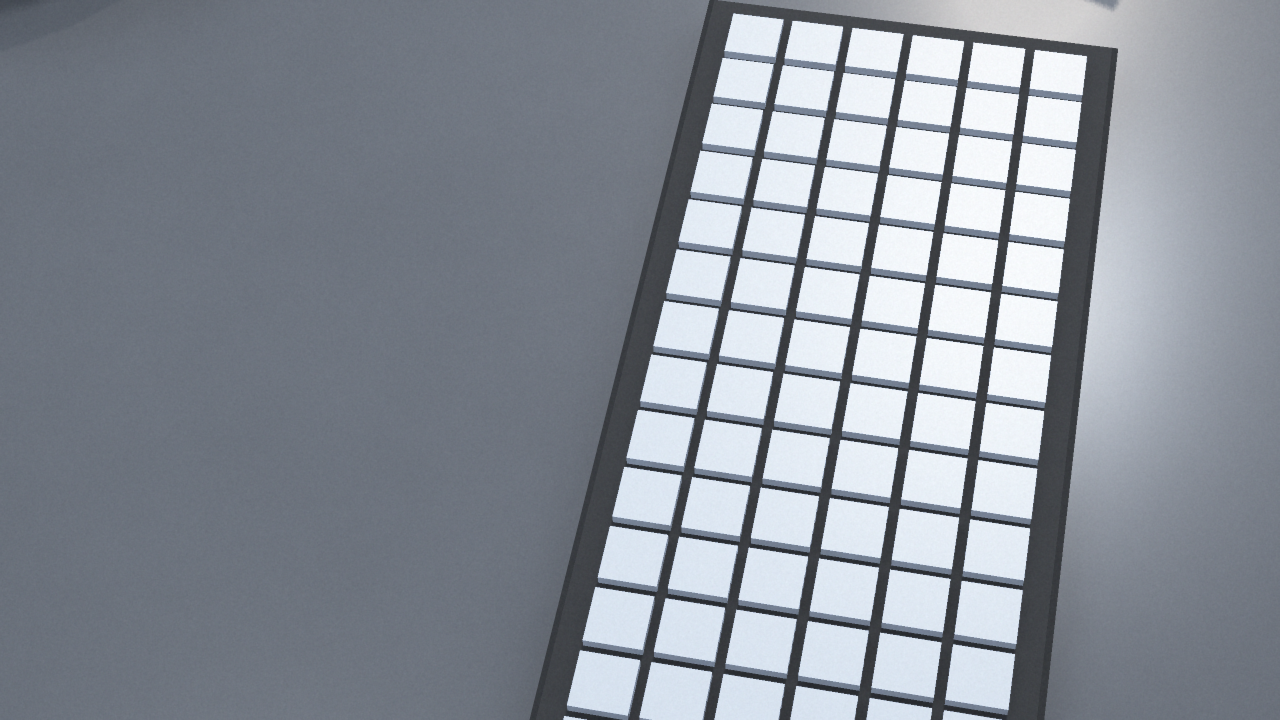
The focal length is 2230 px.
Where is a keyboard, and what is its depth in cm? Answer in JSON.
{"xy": [845, 383], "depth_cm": 63.0}
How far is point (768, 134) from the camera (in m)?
0.678
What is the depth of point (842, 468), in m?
0.611
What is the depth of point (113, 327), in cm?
66.8
